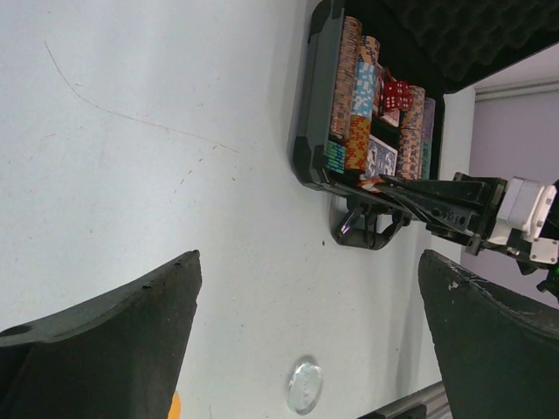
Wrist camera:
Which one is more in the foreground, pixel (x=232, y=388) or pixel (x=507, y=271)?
Pixel (x=232, y=388)

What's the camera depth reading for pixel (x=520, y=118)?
About 34.2 inches

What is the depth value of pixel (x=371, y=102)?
About 17.7 inches

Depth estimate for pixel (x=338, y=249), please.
About 19.3 inches

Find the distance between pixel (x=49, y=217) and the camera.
About 9.9 inches

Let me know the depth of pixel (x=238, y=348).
About 14.7 inches

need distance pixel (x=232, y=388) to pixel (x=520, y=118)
About 35.5 inches

